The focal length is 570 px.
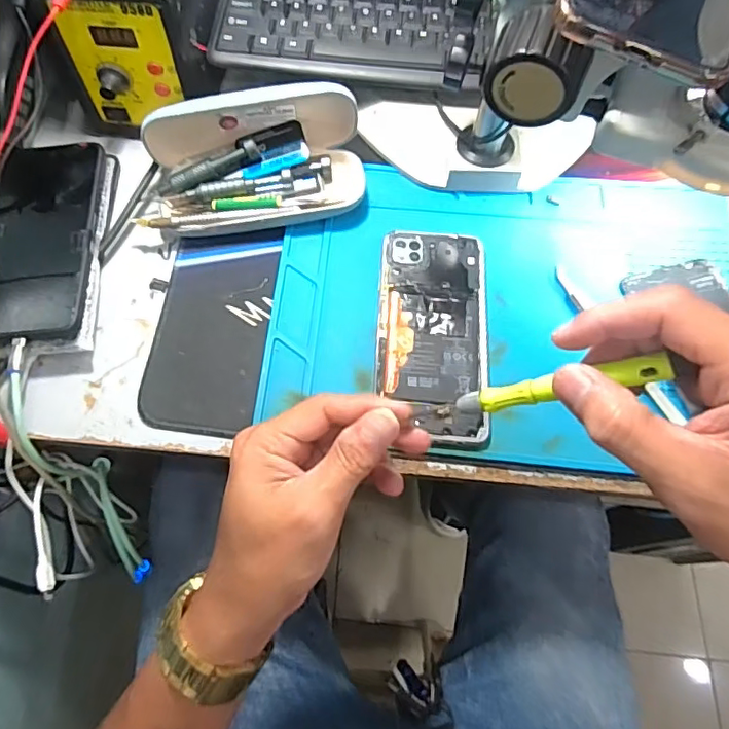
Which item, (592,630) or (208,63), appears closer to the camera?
(208,63)

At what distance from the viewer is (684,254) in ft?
1.433

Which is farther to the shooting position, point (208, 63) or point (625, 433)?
point (208, 63)

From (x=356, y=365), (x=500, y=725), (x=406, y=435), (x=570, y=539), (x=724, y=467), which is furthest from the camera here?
(x=570, y=539)

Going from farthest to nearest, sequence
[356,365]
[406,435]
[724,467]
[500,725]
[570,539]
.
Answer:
[570,539] > [500,725] > [356,365] > [406,435] > [724,467]

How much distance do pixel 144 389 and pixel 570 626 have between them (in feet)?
1.254

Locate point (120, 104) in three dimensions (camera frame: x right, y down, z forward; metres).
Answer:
(-0.198, -0.212, 0.430)

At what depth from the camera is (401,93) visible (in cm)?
45.3

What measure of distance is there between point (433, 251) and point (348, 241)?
6.6cm

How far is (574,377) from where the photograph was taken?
0.762ft

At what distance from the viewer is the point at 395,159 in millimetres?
458

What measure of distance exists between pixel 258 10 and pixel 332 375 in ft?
1.014

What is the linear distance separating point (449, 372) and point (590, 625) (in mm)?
258

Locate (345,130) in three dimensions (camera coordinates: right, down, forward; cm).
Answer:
(-1.5, -18.5, 43.0)

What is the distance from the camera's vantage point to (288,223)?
1.396ft

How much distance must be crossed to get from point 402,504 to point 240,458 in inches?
32.44

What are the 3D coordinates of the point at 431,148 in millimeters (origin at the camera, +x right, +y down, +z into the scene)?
(53, -176, 450)

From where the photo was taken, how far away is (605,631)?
1.655ft

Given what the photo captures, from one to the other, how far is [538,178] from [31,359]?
1.344ft

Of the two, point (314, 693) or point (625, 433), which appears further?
point (314, 693)

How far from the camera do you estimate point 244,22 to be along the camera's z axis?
0.438m

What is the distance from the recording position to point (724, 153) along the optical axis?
0.332 meters

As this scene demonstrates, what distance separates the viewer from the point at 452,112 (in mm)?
446
